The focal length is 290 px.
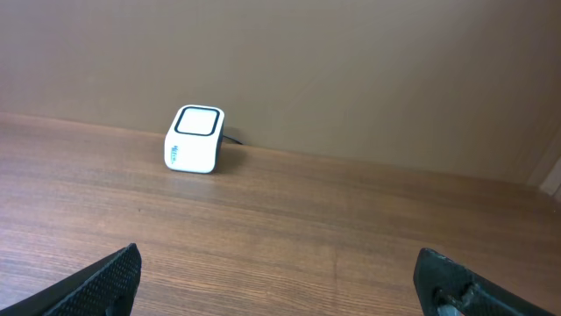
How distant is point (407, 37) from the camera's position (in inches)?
20.48

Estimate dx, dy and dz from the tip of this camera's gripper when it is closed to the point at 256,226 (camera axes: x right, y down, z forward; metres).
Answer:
(-0.029, 0.060, 0.299)

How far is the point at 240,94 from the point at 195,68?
0.338ft

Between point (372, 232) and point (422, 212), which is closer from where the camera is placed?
point (372, 232)

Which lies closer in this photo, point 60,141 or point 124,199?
point 124,199

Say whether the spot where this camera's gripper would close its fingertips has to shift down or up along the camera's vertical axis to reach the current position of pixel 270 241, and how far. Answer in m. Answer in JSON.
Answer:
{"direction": "down", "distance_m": 0.075}

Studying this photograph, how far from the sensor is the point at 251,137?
0.631m

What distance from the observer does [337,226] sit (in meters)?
0.414

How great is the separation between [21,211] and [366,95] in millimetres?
586

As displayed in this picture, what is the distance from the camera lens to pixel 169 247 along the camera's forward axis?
1.115 ft

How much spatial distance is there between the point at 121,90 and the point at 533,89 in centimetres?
83.0

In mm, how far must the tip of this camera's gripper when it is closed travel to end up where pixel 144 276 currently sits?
266

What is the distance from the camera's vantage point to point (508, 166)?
0.607m

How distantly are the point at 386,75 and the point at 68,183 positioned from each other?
58.1cm

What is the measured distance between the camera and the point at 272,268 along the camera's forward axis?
0.331m

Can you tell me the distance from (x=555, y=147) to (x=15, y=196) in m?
0.959

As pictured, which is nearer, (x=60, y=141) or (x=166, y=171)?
(x=166, y=171)

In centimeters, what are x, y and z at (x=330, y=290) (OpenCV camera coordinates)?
(5.9, 14.6, 31.2)

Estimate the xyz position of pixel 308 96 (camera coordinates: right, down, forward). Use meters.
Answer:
(0.063, -0.124, 0.582)

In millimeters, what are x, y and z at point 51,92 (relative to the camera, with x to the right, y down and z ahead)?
(-504, -145, 626)

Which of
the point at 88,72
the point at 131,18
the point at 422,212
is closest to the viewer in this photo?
the point at 422,212

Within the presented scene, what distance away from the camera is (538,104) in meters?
0.549

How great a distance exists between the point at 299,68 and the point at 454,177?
1.337ft

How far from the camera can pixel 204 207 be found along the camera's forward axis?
418 mm

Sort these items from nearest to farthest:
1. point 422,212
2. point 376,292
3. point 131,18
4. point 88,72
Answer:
point 376,292 < point 422,212 < point 131,18 < point 88,72

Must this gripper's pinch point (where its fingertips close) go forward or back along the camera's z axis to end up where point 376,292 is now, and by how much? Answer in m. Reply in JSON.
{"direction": "forward", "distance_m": 0.221}

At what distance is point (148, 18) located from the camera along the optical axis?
0.545m
